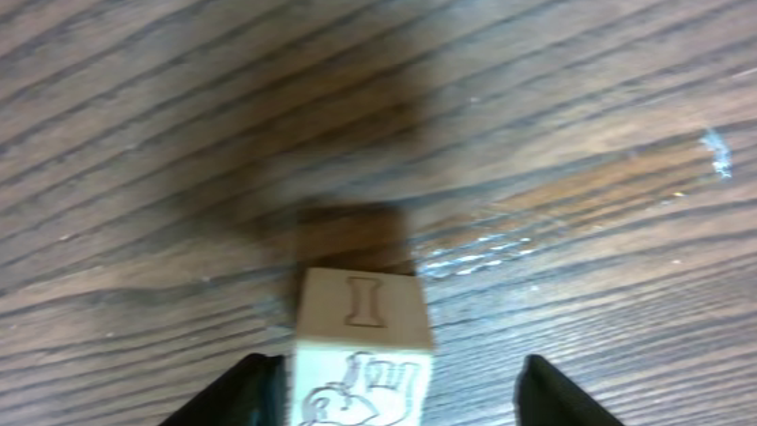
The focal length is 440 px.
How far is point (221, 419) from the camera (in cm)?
6.8
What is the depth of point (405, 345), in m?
0.096
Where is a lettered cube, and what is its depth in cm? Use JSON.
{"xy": [364, 336], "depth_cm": 9.7}
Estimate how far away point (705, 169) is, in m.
0.115
